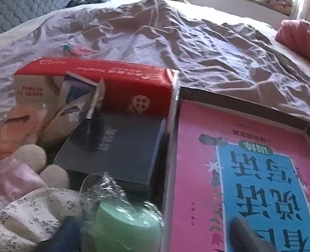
(1) Compute the depth of the dark blue box at x=117, y=154 in camera coordinates. I need it in cm.
Solution: 15.5 centimeters
(2) From this vantage point, how far off is the pink pack at x=17, y=129 in cm?
Solution: 16.1 centimeters
(3) Relative to the camera, is the bagged green sponge at x=125, y=236 farther off than point x=89, y=142? True or false?
Solution: false
(4) Tell me if the pink book at x=250, y=200 is beyond 13 centimeters from the camera. True or false?
Solution: true
(5) Estimate the extra distance from the camera to point x=140, y=188 compared with point x=5, y=183. I need it in cm.
Solution: 3.1 centimeters
(6) Next: point x=260, y=114 or point x=257, y=193, which is closer to the camera?
Solution: point x=257, y=193
(7) Estimate the camera's range to point x=302, y=53. I need it in cm.
Solution: 88.5 centimeters
(8) what is distance of point x=295, y=220 to the camera
I need it in cm.
Solution: 17.9 centimeters
